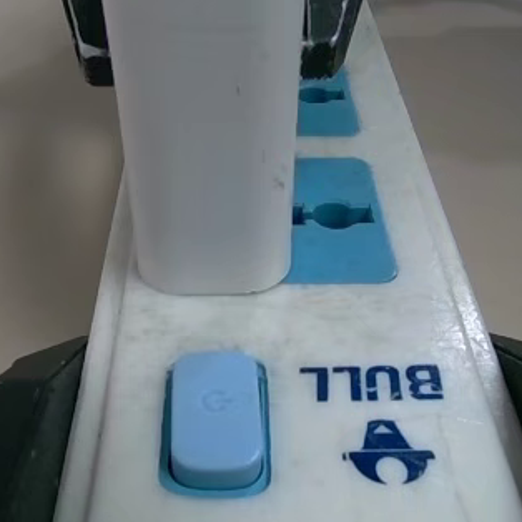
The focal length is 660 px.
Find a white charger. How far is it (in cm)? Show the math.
Pixel: (200, 110)
Edges: (117, 103), (296, 103)
Apparent span = 296 − 117 = 179 px
Physical span ≈ 2.1 cm
Depth = focal length × physical span ÷ apparent span = 660 × 2.1 ÷ 179 = 7.7 cm
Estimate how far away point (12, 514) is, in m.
0.064
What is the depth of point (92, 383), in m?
0.087
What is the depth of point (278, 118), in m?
0.078
